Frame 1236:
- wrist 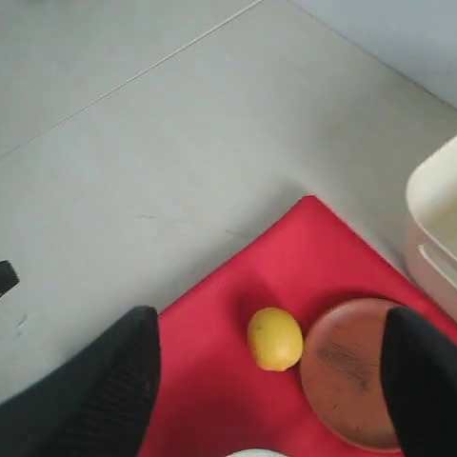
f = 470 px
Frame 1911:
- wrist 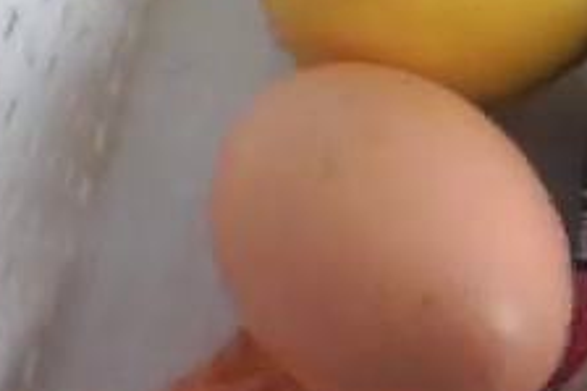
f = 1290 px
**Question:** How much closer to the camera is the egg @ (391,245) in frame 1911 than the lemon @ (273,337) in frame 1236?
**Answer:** 12.3 inches

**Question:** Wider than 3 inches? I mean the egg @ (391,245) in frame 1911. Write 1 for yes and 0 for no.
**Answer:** 0

